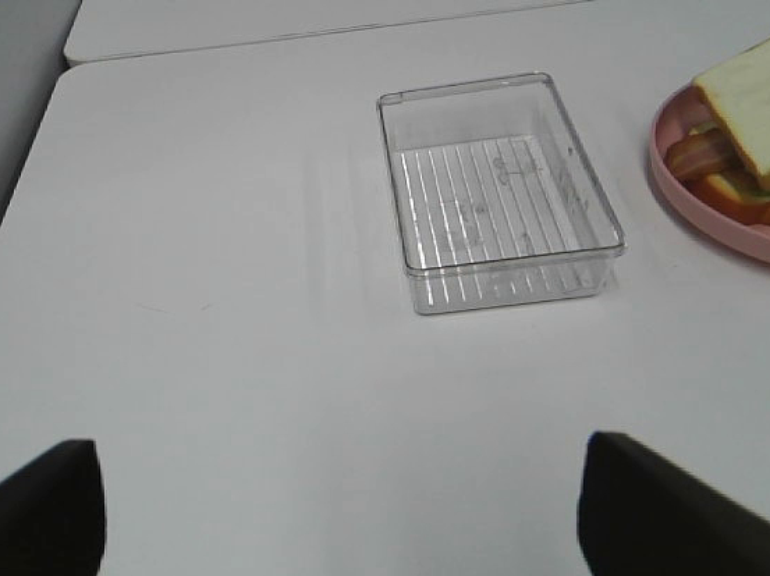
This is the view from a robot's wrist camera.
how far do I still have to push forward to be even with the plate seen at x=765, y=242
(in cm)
30.7 cm.
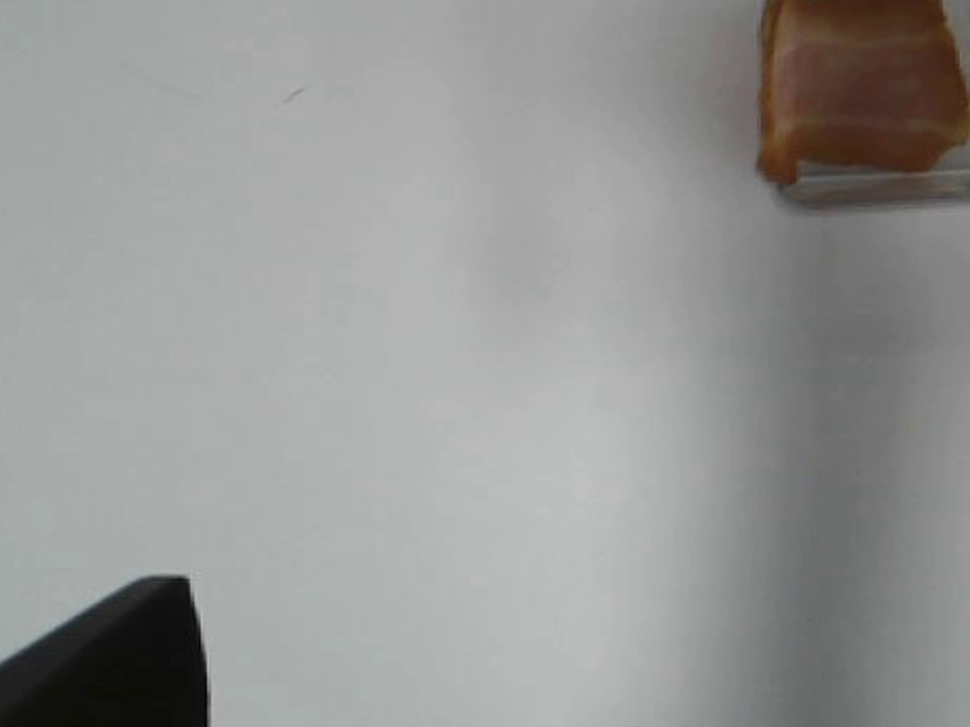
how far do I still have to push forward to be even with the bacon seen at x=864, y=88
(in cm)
20.4 cm.
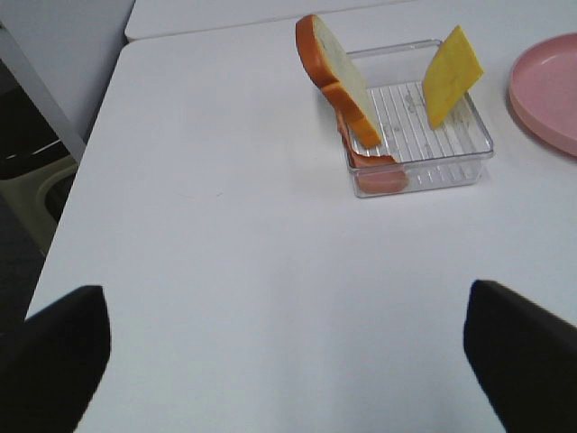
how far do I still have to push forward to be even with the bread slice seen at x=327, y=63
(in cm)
31.7 cm.
